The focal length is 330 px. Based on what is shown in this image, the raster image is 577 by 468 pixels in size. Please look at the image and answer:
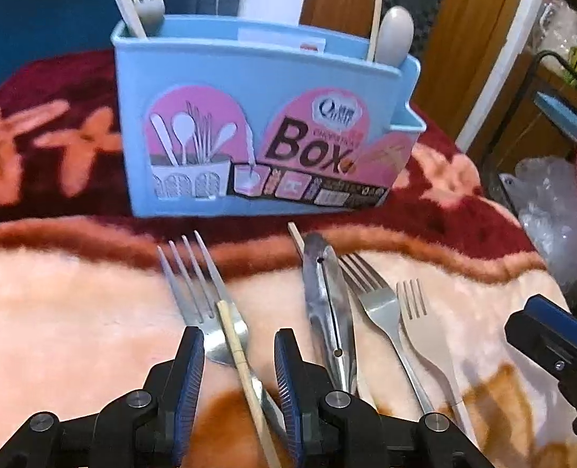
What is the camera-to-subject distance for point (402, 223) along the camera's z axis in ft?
0.771

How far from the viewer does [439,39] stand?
1.101 m

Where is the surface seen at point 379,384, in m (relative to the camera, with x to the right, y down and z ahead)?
(0.048, 0.074, 0.149)

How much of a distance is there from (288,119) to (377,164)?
77mm

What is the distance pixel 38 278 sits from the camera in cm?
13.4

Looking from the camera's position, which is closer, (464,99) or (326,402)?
(326,402)

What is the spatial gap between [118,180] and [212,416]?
0.160 metres

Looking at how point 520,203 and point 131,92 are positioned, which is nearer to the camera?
point 131,92

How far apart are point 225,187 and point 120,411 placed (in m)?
0.137

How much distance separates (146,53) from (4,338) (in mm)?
150

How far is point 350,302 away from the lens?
0.176 meters

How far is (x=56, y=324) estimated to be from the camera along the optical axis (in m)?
0.123

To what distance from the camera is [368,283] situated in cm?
18.4

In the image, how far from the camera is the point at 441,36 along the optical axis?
1.088m

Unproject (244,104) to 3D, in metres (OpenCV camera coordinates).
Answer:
(-0.019, -0.061, 0.146)

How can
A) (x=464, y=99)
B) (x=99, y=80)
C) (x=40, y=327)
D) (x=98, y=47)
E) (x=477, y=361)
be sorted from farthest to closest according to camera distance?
(x=464, y=99), (x=98, y=47), (x=99, y=80), (x=477, y=361), (x=40, y=327)

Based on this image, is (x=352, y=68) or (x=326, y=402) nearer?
(x=326, y=402)

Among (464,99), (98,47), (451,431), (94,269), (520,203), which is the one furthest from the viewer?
(464,99)

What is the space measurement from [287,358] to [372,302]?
0.088 meters

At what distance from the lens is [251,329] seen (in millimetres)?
151

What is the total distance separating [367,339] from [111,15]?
0.898 meters

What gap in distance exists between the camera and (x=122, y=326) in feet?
0.439

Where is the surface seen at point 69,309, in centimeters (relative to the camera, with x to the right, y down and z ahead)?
(-10.5, 3.6, 13.0)
